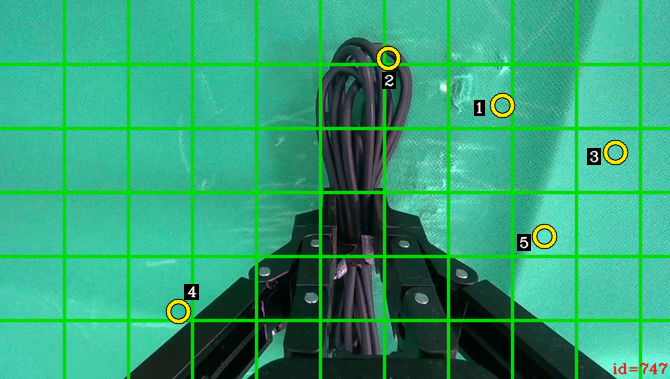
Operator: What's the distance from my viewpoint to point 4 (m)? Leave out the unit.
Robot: 0.202
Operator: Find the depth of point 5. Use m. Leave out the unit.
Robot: 0.175
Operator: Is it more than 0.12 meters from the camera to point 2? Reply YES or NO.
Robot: YES
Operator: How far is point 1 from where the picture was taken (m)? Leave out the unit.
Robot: 0.160
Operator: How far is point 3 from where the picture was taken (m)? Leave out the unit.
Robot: 0.162
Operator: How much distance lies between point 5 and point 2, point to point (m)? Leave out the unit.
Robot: 0.119
